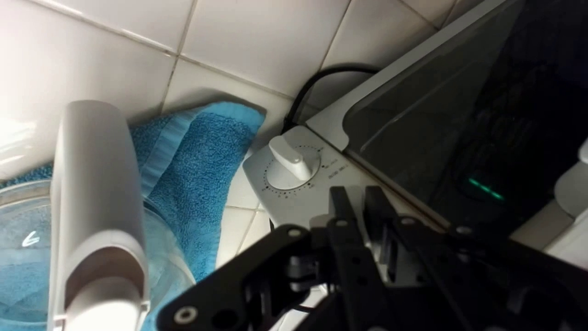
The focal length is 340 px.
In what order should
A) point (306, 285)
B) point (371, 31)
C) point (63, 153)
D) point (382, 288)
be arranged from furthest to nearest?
point (371, 31)
point (63, 153)
point (306, 285)
point (382, 288)

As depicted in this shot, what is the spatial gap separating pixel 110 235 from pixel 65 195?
28 millimetres

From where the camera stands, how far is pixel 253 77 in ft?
0.86

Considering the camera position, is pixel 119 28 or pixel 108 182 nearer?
pixel 108 182

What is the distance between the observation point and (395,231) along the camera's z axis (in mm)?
127

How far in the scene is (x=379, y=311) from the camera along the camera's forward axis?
0.248 feet

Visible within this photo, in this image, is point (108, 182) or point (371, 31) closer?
point (108, 182)

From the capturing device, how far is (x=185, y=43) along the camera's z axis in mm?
227

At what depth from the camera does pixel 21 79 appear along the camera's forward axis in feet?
0.64

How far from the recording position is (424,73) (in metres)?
0.29

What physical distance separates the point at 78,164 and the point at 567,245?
0.700ft

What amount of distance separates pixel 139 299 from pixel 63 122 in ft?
0.31

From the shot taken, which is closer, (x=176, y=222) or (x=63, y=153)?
(x=63, y=153)

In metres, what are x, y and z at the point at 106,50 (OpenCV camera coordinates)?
(-0.117, -0.072, 0.208)

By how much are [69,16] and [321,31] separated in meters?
0.17

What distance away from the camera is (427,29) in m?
0.32

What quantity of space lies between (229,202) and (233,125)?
78 mm

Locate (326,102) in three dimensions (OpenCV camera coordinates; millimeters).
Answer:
(28, -60, 306)

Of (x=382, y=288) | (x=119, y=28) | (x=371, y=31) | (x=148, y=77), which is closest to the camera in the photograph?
(x=382, y=288)

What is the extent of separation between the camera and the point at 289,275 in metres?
0.12

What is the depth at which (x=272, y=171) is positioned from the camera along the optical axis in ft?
0.79

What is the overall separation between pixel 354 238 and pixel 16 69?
0.689 ft

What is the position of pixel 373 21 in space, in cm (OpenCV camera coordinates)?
(6.6, -12.5, 28.8)
